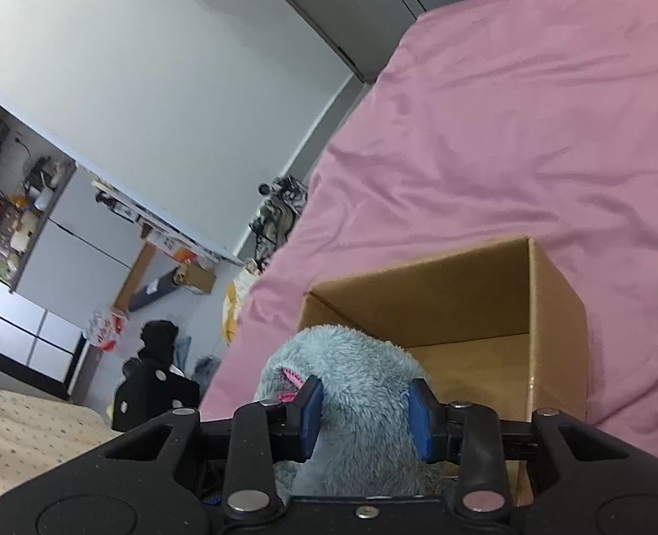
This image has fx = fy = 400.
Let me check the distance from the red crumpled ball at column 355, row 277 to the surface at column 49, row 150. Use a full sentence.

I can't tell, because I don't see any red crumpled ball.

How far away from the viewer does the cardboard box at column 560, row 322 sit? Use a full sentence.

The camera sees the cardboard box at column 560, row 322 at a depth of 151 mm.

